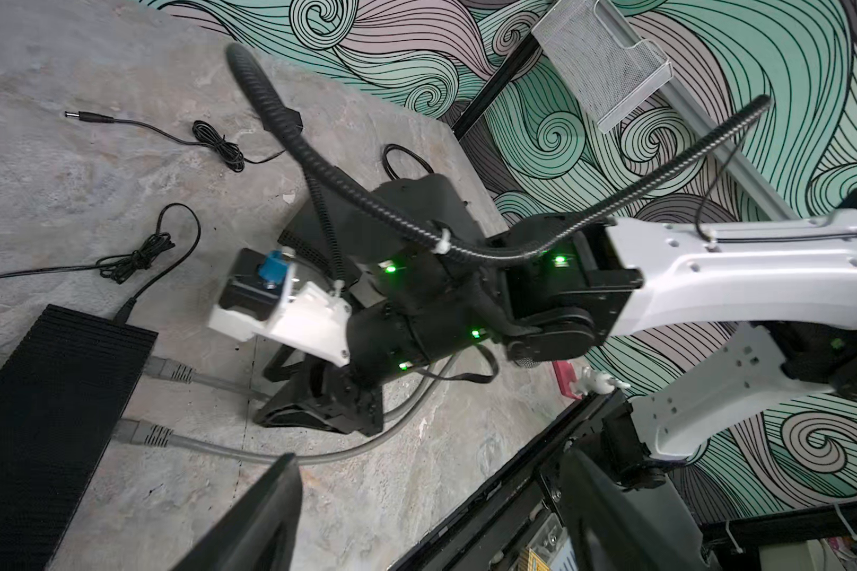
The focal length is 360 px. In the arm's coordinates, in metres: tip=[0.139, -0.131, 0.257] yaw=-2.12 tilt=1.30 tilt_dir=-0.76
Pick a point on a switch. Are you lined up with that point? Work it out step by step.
Switch: pixel (23, 431)
Going straight down, the gripper lands at: (200, 569)
Offset right in the picture: about -0.122 m
Offset up in the picture: about 0.051 m
Picture right, in the arm's axes = (cos(yaw), sin(yaw)) = (cos(-2.12), sin(-2.12)) = (-0.522, -0.853)
Picture up, in the arm's axes = (-sin(yaw), cos(yaw)) = (0.853, -0.522)
Move = offset right * picture right + offset up * picture up = -0.122 * (-0.522, -0.853) + 0.051 * (0.853, -0.522) = (0.107, 0.077) m
Target = tip + move = (0.139, -0.131) + (0.107, 0.077) = (0.246, -0.054) m
Length of the move = sqrt(0.107^2 + 0.077^2) = 0.132 m
Lined up (within 0.02 m)? 0.132 >= 0.02, so no
